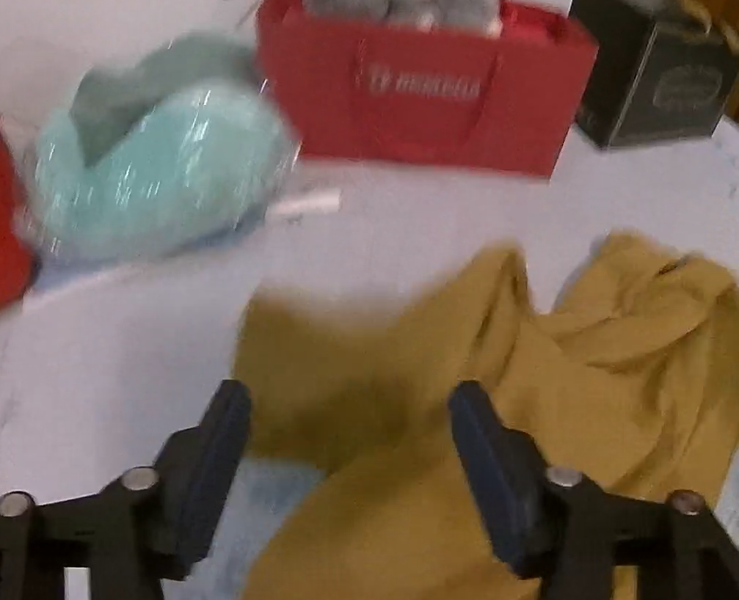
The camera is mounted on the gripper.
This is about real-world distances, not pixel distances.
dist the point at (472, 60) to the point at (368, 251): 18cm
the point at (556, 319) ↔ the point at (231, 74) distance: 30cm
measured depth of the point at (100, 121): 27cm
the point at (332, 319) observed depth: 30cm
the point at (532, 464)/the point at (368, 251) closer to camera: the point at (532, 464)
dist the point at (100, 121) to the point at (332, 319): 23cm
